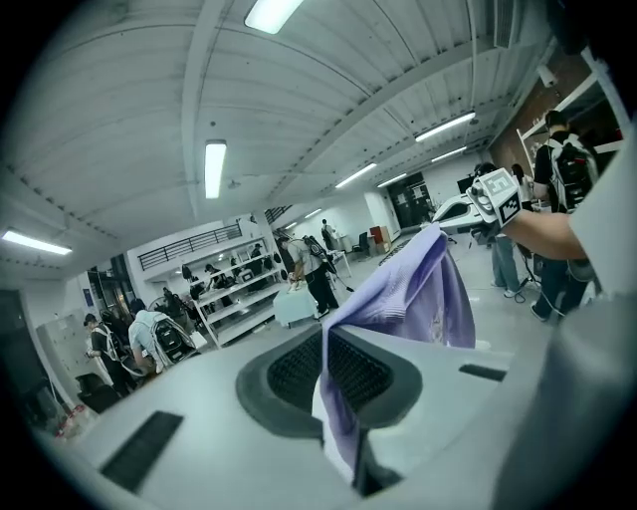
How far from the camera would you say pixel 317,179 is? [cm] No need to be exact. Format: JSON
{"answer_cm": 390}
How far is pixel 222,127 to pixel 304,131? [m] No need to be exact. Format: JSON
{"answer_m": 1.14}
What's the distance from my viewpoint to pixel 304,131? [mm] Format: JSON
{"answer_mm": 1864}
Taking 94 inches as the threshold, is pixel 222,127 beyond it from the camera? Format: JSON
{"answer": false}
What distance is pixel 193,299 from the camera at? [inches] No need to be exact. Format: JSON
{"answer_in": 84}
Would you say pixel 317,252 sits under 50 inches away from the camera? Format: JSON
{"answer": false}
